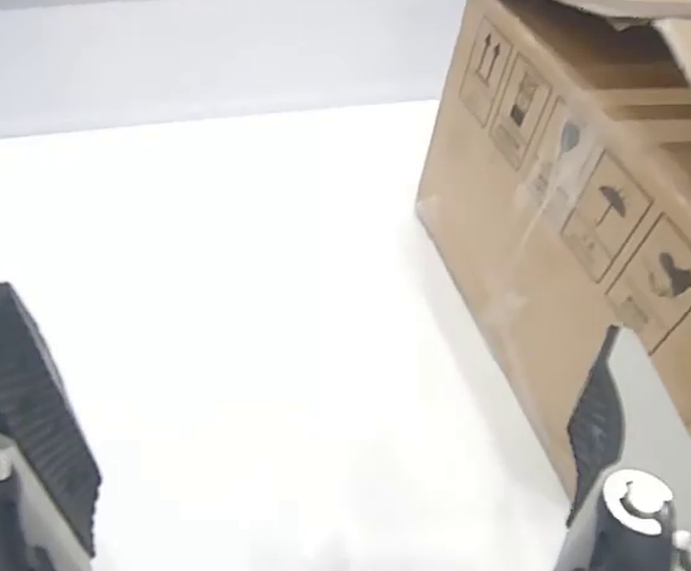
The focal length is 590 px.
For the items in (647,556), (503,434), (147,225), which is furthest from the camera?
(147,225)

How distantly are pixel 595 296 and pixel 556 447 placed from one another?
0.09 meters

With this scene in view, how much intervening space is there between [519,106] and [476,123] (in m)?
0.04

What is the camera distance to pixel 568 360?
29.2 centimetres

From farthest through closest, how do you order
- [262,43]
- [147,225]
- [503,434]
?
1. [262,43]
2. [147,225]
3. [503,434]

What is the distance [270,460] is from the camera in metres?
0.30

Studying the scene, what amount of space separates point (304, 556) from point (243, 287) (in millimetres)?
168

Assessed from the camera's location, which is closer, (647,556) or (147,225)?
(647,556)

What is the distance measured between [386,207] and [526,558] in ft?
0.82

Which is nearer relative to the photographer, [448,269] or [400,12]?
[448,269]

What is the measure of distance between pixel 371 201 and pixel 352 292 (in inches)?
3.50

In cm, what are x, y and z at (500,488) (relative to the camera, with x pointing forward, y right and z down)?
(30.7, 8.1, 10.6)

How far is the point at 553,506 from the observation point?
12.01 inches

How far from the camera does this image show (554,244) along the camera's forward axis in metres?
0.29

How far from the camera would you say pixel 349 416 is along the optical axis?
323 millimetres

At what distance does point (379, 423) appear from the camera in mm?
323

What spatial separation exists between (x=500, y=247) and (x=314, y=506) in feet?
0.57

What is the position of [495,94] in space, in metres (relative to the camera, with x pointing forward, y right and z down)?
(0.319, 0.080, -0.101)

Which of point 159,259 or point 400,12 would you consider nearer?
point 159,259

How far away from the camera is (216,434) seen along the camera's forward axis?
30.5cm

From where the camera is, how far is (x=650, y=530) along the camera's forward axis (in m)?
0.08

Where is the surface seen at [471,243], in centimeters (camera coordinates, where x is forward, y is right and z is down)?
(36.6, 7.7, -2.5)

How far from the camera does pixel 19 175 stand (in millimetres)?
416
